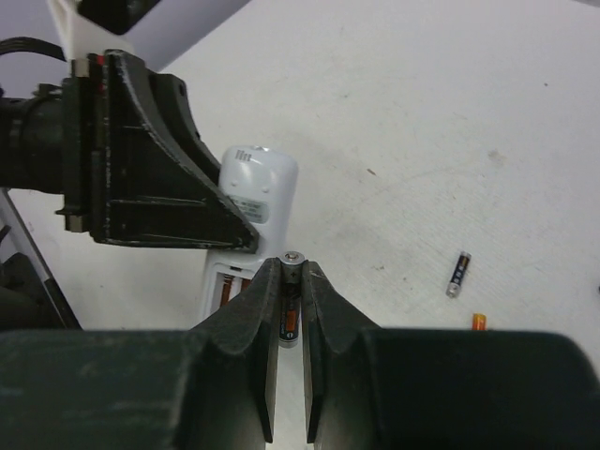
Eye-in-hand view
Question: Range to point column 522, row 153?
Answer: 0.379 metres

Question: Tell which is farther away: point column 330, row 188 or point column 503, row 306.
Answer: point column 330, row 188

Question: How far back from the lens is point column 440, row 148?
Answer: 0.404 metres

